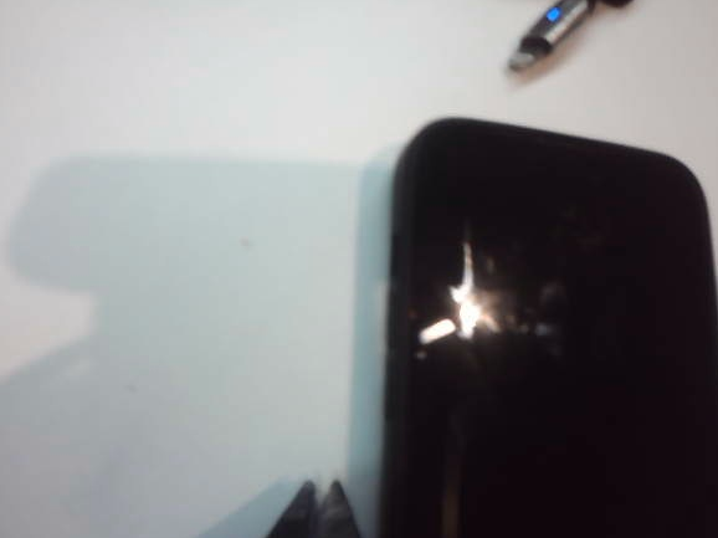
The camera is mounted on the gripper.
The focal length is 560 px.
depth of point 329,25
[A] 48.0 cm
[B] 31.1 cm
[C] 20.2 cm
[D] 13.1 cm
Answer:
D
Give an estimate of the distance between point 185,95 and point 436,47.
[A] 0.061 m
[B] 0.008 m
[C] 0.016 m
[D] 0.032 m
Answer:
A
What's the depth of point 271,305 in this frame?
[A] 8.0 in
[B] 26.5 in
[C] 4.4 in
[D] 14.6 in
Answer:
C
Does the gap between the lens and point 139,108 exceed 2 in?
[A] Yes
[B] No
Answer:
A
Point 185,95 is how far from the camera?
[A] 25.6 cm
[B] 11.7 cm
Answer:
B
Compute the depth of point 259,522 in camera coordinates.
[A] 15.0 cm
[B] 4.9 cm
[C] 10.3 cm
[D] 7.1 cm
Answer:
C
